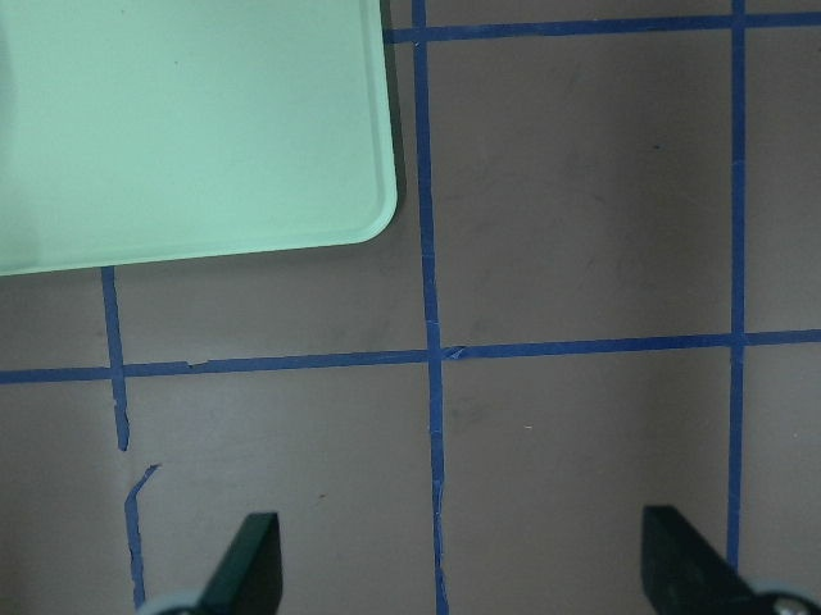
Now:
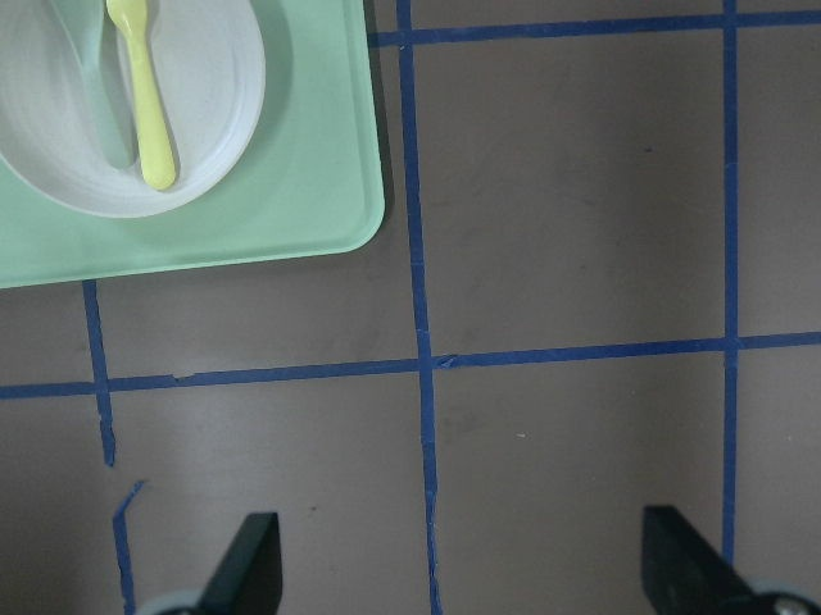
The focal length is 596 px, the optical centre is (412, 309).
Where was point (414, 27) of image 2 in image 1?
[429, 24]
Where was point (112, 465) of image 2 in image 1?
[125, 450]
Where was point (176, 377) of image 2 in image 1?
[190, 364]
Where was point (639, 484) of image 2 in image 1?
[645, 479]
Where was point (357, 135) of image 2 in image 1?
[371, 129]
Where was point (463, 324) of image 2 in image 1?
[472, 316]
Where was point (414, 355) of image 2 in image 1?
[424, 346]
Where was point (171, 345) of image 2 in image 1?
[186, 332]
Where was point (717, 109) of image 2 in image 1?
[725, 108]
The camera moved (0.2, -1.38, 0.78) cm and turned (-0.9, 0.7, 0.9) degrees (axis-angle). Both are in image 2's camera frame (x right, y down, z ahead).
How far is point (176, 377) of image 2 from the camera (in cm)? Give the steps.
Same point in image 1: (190, 364)
Lens distortion: small
Corrected for the turn = (190, 364) rotated by (0.9, -0.7, -0.9) degrees = (183, 358)
Shift in y = 358 - 377 = -19 px
Pixels from centre = 358 - 309 = 49 px
Depth = (focal length × move down - pixels from centre × move ahead) / shift = (596 × (-1.38) - 49 × 0.78) / (-19) = (-822.48 - 38.22) / (-19) = -860.7 / (-19) = 45.3 cm
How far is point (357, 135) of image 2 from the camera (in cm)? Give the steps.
Same point in image 1: (371, 129)
Lens distortion: small
Corrected for the turn = (371, 129) rotated by (0.9, -0.7, -0.9) degrees = (361, 119)
Shift in y = 119 - 135 = -16 px
Pixels from centre = 119 - 309 = -190 px
Depth = (focal length × move down - pixels from centre × move ahead) / shift = (596 × (-1.38) - (-190) × 0.78) / (-16) = (-822.48 - (-148.2)) / (-16) = -674.28 / (-16) = 42.1 cm
